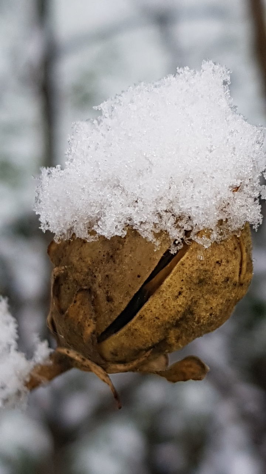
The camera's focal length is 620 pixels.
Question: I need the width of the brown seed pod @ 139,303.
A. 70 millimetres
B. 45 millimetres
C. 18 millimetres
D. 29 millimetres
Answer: C

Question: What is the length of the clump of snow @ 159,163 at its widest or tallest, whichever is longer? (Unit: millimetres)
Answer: 20 millimetres

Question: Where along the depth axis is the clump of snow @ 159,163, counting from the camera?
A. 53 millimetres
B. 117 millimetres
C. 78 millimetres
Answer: A

